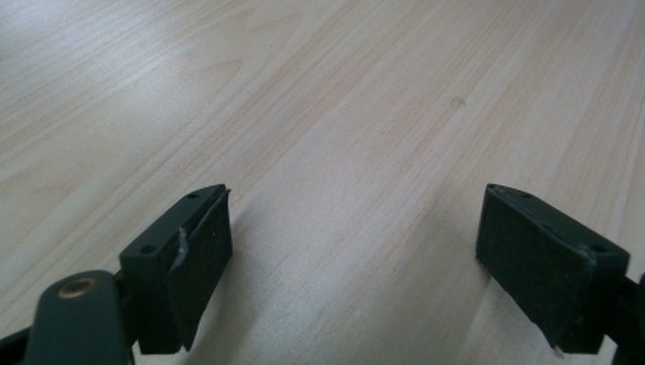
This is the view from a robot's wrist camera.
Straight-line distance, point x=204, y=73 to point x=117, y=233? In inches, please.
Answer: roughly 2.9 inches
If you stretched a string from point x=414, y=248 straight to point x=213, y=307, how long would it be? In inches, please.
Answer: roughly 2.5 inches
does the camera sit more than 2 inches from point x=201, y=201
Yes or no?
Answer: yes
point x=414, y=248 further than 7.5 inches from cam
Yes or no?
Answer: no
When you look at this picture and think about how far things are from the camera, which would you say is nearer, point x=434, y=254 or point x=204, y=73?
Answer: point x=434, y=254
